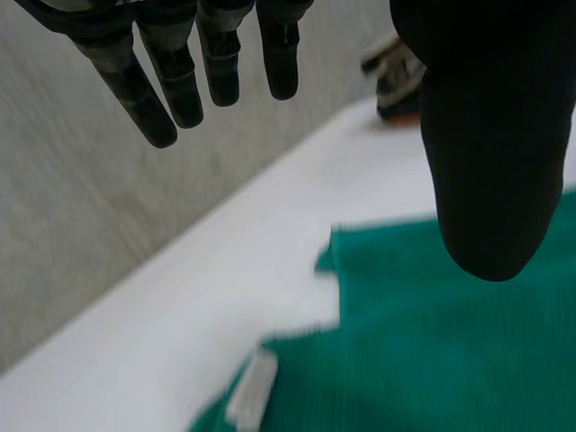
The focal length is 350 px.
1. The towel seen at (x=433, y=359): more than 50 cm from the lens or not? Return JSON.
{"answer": false}
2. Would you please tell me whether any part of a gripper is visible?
Yes, its dark fingers are visible.
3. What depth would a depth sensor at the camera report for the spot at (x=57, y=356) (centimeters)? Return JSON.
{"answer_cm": 46.9}
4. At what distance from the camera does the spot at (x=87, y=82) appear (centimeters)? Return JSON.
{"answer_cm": 53.7}
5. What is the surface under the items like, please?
It is a plain, smooth-looking white surface.
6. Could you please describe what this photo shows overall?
A blurry close view shows a green cloth lying on a white surface, with a small pale tag or patch at the cloth's edge. Dark gripper fingers reach in from the top of the photo. A plain grey area fills the upper left, and a blurred dark and tan object sits near the top right.
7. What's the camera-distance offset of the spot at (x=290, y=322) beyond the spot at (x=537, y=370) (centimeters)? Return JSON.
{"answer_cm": 11.6}
